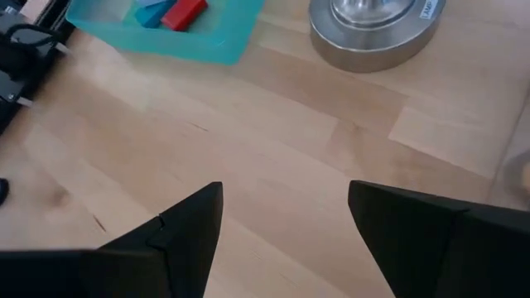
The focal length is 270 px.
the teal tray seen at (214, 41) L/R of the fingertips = Left.
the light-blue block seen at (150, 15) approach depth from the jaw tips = 13.0 inches.
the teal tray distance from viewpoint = 11.2 inches.
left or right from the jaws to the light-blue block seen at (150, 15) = Left.
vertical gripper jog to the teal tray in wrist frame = Up 2.4 inches.
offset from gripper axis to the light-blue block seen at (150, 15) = Left 6.9 inches, then up 3.9 inches.
